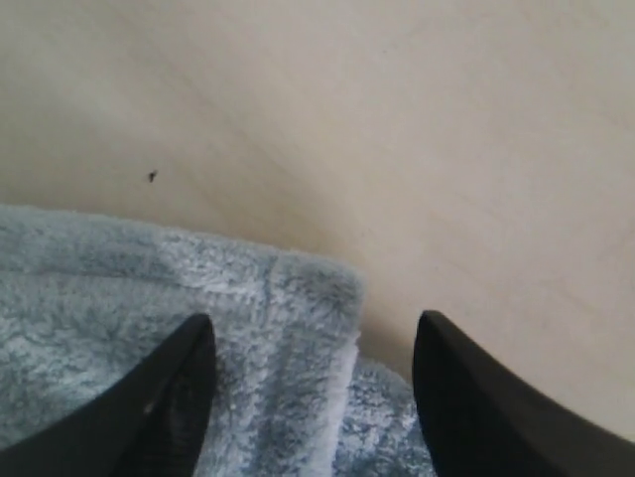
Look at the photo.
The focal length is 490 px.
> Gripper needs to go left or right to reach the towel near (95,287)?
Left
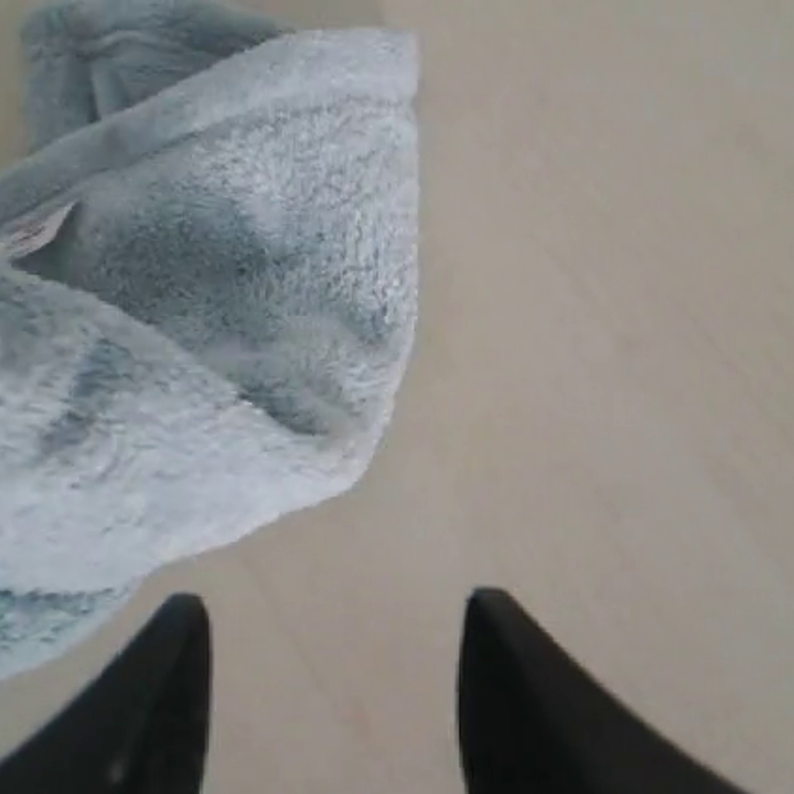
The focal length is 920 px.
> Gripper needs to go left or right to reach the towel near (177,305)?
Left
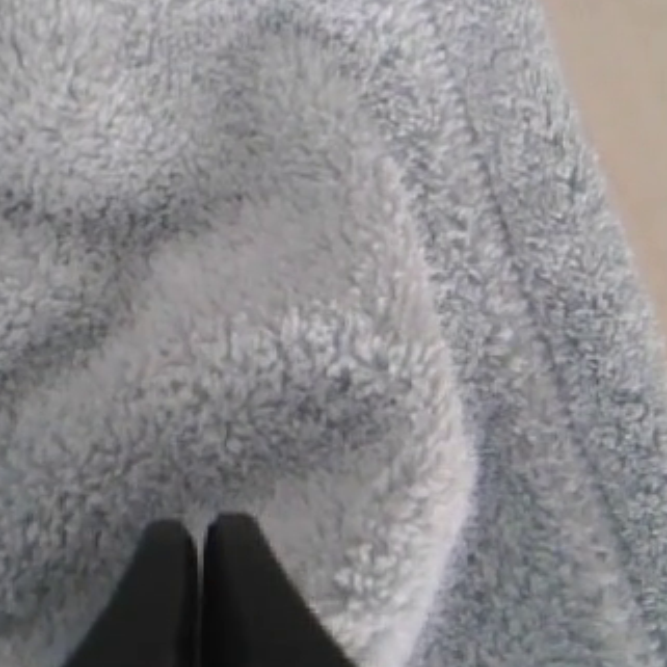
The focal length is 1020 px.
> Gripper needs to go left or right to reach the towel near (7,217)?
Left
